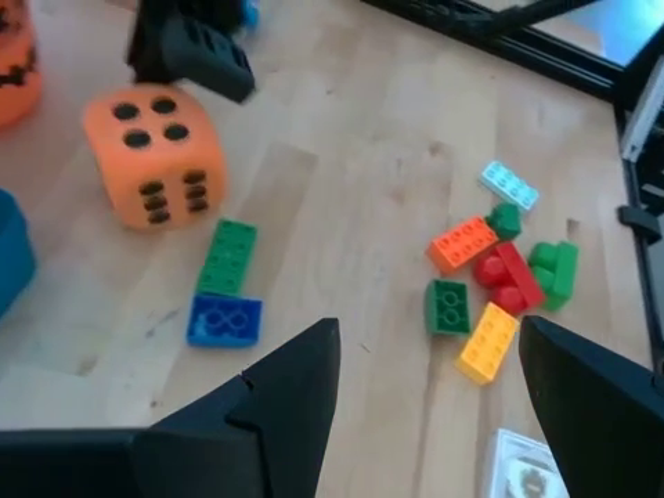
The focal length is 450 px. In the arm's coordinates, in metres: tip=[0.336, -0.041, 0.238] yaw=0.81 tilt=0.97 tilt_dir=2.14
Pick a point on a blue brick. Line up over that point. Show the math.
Blue brick: at (224, 321)
Spot straight below the gripper: (286, 466)
Error right in the image ≈ -0.057 m
Error up in the image ≈ 0.091 m
Image right, in the arm's axes = (cos(yaw), sin(yaw)) = (cos(0.81), sin(0.81)) = (0.689, 0.724)
Image up, in the arm's axes = (-sin(yaw), cos(yaw)) = (-0.724, 0.689)
Move = error right × image right + error up × image up = -0.057 × (0.689, 0.724) + 0.091 × (-0.724, 0.689) = (-0.105, 0.021) m
Goal = tip + move = (0.336, -0.041) + (-0.105, 0.021) = (0.231, -0.020) m
Distance to move = √((-0.105)² + 0.021²) = 0.107 m
Already lined up (within 0.02 m)? 0.107 ≥ 0.02, so no
